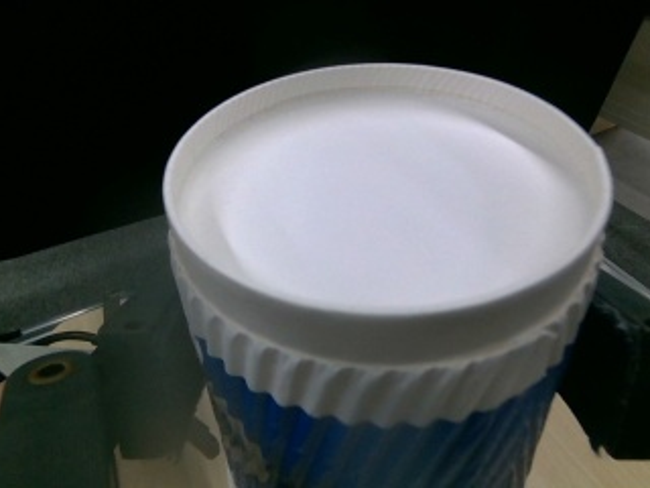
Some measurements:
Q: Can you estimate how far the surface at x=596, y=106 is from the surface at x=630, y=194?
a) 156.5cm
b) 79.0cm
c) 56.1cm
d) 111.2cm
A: c
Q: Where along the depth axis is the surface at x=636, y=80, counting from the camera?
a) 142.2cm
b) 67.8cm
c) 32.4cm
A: a
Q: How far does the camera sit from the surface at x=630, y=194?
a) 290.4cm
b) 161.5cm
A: b
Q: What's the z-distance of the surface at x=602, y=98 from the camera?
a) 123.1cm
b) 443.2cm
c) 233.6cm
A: a
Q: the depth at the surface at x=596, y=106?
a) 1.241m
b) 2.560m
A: a
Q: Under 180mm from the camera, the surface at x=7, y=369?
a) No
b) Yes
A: a
